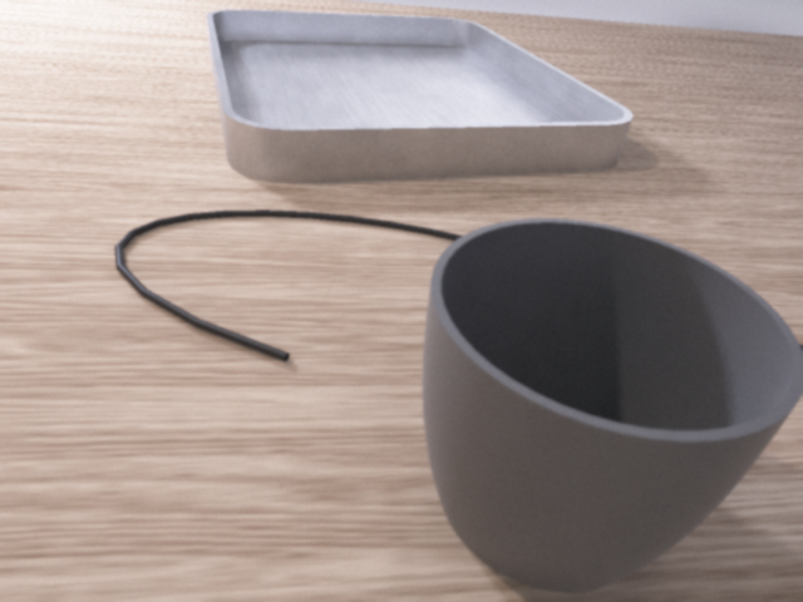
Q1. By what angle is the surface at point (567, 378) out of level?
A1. 77°

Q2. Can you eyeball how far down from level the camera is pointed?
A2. 35°

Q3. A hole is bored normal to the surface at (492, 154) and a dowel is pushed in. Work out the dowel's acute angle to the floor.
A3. 0°

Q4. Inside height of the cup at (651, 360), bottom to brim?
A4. 64 mm

